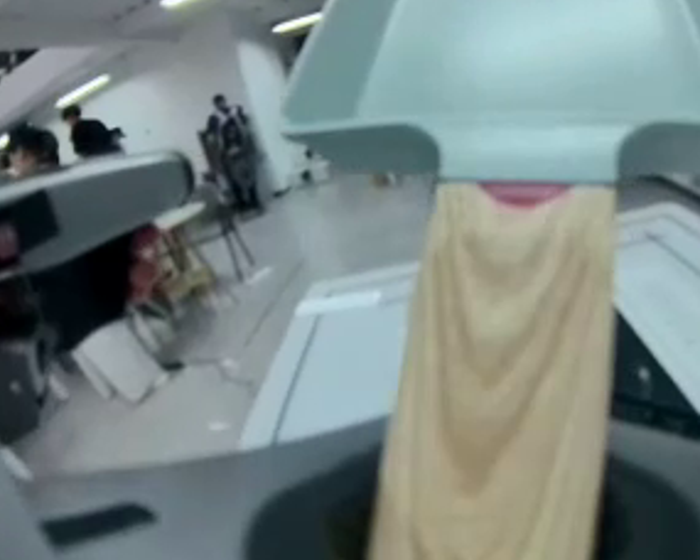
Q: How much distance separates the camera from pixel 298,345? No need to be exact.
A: Roughly 63 centimetres.
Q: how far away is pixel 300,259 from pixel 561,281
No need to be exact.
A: Looks like 321 centimetres.
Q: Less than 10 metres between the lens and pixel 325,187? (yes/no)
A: yes
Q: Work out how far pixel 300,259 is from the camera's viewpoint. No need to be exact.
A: Close to 324 centimetres.
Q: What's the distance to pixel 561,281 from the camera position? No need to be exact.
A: Around 6 centimetres.
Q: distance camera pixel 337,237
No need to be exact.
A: Maybe 346 centimetres.
